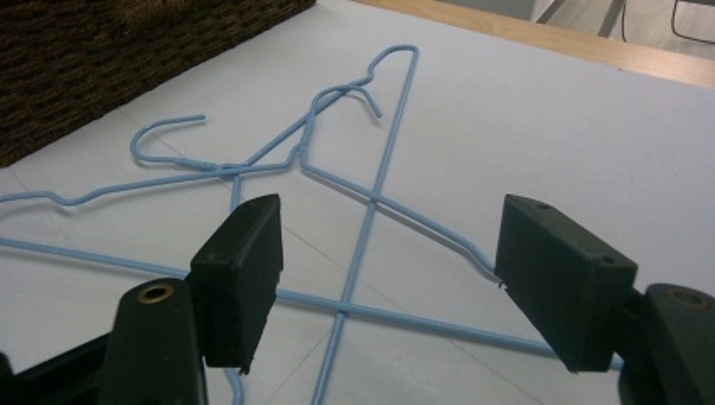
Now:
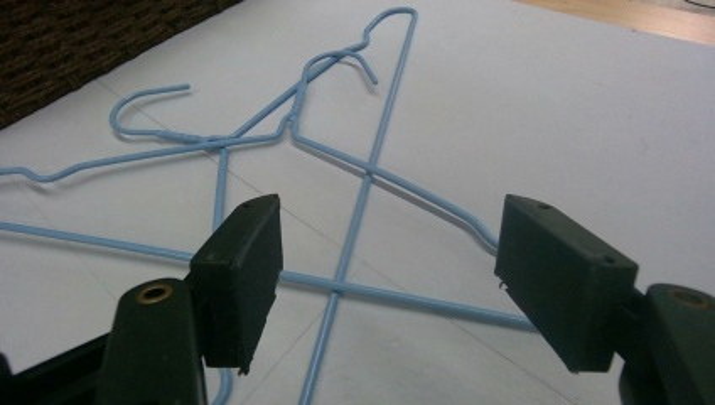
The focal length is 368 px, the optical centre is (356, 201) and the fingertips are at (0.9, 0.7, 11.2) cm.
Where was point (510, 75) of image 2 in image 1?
[505, 109]
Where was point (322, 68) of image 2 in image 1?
[330, 101]
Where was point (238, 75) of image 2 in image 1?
[251, 106]
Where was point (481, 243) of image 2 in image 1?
[479, 269]
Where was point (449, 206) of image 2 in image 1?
[448, 233]
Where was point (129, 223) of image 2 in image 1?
[147, 245]
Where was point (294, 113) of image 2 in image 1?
[303, 143]
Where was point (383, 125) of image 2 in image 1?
[386, 156]
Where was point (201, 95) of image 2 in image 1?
[216, 125]
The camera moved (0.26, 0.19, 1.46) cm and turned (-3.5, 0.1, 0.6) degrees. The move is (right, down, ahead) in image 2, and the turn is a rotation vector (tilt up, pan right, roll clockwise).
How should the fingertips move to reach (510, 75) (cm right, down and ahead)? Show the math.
Match in image 1: (505, 109)
Lens distortion: small
Without the rotation = (505, 109) rotated by (3.5, -0.1, -0.6) degrees = (506, 83)
Shift in y = 83 - 75 = 8 px, too small to triangulate
Estimated depth: about 27.3 cm
Right of the camera: about 11.5 cm
Down from the camera: about -9.5 cm
Offset = (right, down, depth) - fingertips = (11.5, -9.5, 27.3) - (0.9, 0.7, 11.2) = (10.6, -10.2, 16.1) cm
Between the fingers? no
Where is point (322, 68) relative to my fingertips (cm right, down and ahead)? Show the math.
Match in image 1: (330, 101)
Lens distortion: small
Without the rotation = (330, 101) rotated by (3.5, -0.1, -0.6) degrees = (328, 77)
Shift in y = 77 - 68 = 9 px, too small to triangulate
Estimated depth: about 29.3 cm
Right of the camera = (x - centre x) * depth / focal length = (322 - 356) * 29.3 / 368 = -2.7 cm
Down from the camera = (y - centre y) * depth / focal length = (68 - 201) * 29.3 / 368 = -10.6 cm
Offset = (right, down, depth) - fingertips = (-2.7, -10.6, 29.3) - (0.9, 0.7, 11.2) = (-3.6, -11.3, 18.1) cm
Between the fingers? no
